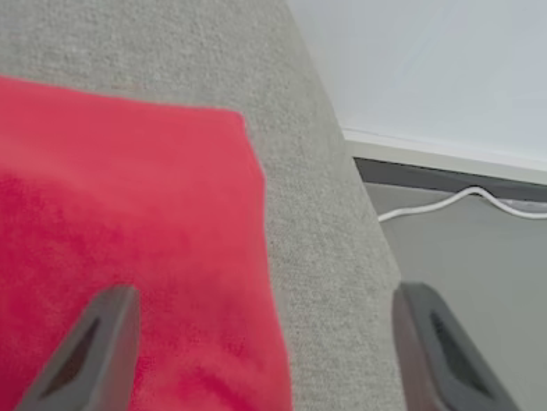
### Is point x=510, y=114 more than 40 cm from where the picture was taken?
yes

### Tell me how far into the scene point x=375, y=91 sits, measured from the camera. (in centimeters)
approximately 65.8 cm

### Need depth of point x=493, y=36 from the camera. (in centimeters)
approximately 63.3 cm

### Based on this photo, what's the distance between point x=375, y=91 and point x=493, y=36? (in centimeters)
approximately 11.8 cm

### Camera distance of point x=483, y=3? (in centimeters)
approximately 59.8 cm

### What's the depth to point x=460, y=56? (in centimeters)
approximately 64.5 cm

